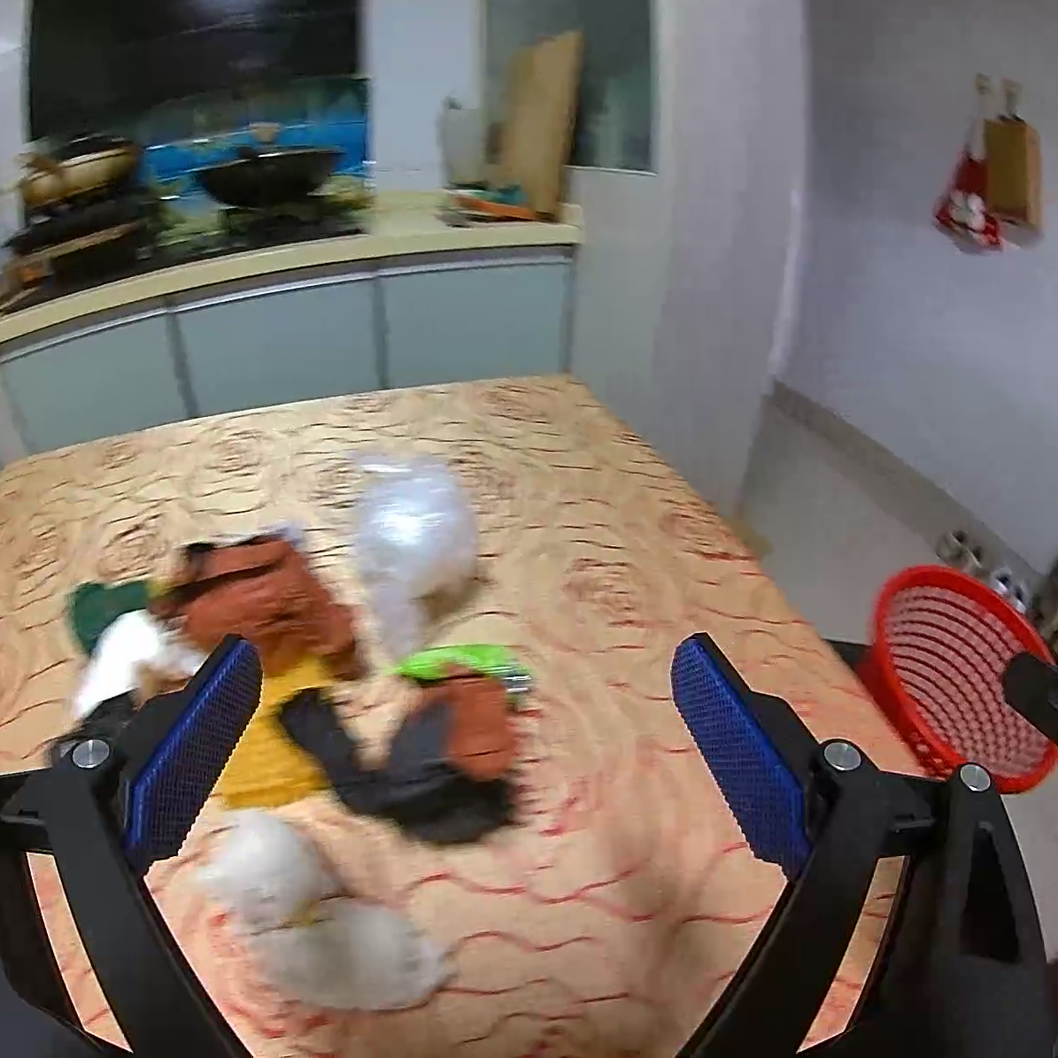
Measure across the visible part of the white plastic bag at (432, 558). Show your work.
Real size: about 6.5 cm
Edge pixels: (355, 557), (476, 559)
Size in pixels = sqrt((476 - 355)^2 + (559 - 557)^2) = 121 px
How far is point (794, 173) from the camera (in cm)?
70.8
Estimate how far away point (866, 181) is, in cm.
133.5
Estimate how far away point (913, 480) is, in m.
1.506
